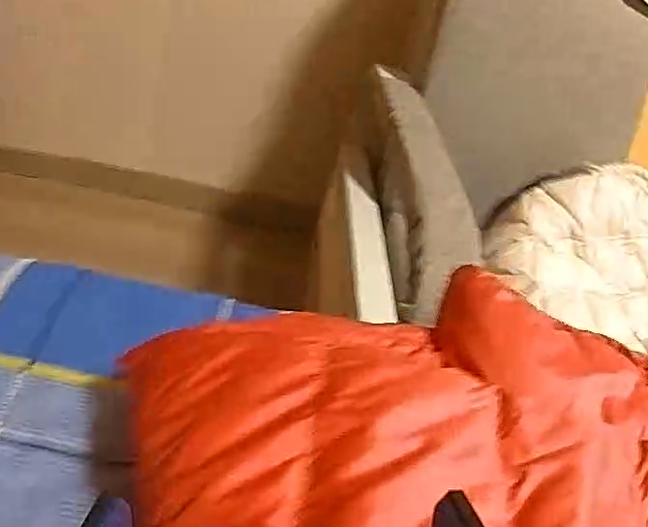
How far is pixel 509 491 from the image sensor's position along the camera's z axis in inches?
8.74

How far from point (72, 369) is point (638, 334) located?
2.268 ft

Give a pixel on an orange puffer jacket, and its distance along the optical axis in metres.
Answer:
(405,483), 0.194 metres

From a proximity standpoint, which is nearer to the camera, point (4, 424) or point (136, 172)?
point (4, 424)

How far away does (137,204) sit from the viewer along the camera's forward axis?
1.39m

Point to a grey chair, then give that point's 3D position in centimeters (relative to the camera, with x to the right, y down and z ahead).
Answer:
[531, 77], at (33.2, -30.7, 89.2)

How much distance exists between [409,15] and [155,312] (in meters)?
1.03

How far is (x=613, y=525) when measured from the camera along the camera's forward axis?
0.23 meters

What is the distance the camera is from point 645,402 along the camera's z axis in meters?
0.30

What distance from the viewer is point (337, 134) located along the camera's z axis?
1308 millimetres

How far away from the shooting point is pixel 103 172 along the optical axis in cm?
137.9

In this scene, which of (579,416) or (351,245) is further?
(351,245)

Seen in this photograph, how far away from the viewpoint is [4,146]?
1.34 metres

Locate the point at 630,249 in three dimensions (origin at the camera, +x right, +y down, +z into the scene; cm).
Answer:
(44.6, -3.5, 79.6)

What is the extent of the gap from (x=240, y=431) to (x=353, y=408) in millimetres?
43

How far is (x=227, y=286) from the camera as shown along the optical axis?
48.92 inches

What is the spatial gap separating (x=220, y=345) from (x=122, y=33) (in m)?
1.17

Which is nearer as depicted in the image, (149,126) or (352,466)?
(352,466)

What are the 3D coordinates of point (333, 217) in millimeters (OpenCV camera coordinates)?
(18, -82, 1064)
